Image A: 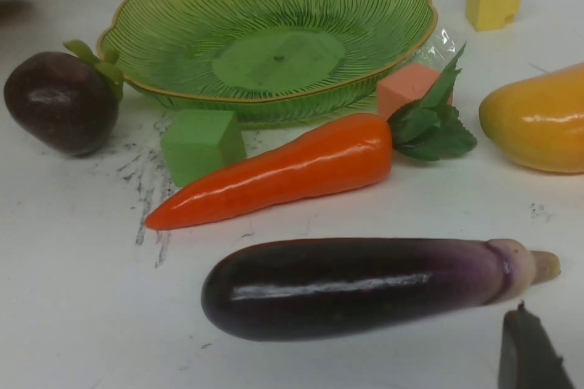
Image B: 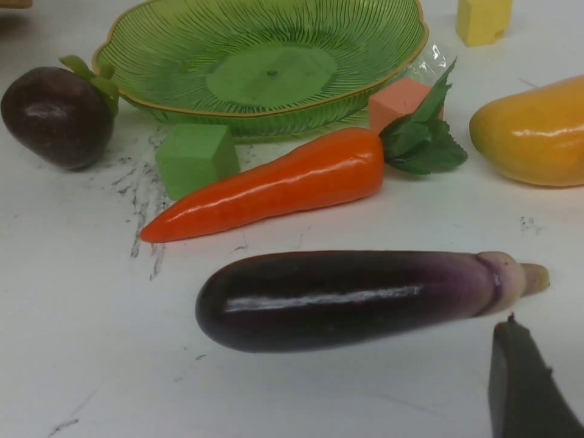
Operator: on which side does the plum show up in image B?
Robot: left
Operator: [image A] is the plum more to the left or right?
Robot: left
